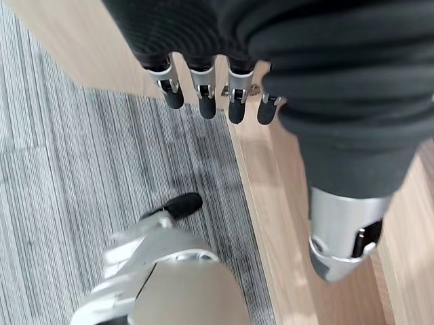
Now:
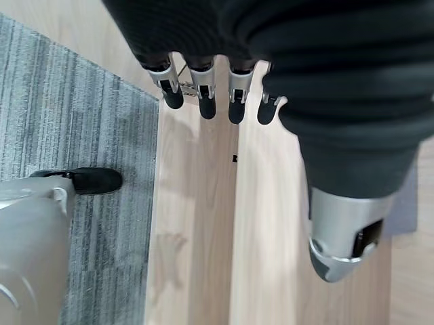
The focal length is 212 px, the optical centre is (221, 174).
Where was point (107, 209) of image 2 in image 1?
[214, 212]
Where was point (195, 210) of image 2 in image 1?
[286, 194]
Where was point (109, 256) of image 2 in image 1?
[227, 250]
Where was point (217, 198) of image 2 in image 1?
[302, 179]
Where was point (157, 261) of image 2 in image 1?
[268, 246]
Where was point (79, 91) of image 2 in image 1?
[166, 127]
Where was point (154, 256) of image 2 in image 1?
[264, 242]
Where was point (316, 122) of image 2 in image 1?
on the gripper
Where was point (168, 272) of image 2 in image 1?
[280, 254]
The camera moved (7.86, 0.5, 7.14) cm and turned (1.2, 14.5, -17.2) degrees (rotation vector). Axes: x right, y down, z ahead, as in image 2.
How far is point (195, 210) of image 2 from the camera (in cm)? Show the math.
Match in image 1: (286, 194)
Lens distortion: small
With the camera's turn undone = (286, 194) rotated by (-1.2, -14.5, 17.2) degrees = (222, 207)
Shift in x = 222 - 195 = 27 px
Pixels from centre = 222 - 221 = 1 px
Depth = (focal length * move right - pixels from centre * move ahead) / shift = (212 * 7.86 - 1 * 7.14) / 27 = (1666.32 - 7.14) / 27 = 1659.18 / 27 = 61.5 cm
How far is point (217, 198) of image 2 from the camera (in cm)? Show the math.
Match in image 1: (302, 179)
Lens distortion: small
With the camera's turn undone = (302, 179) rotated by (-1.2, -14.5, 17.2) degrees = (240, 198)
Shift in x = 240 - 217 = 23 px
Pixels from centre = 240 - 221 = 19 px
Depth = (focal length * move right - pixels from centre * move ahead) / shift = (212 * 7.86 - 19 * 7.14) / 23 = (1666.32 - 135.66) / 23 = 1530.66 / 23 = 66.6 cm
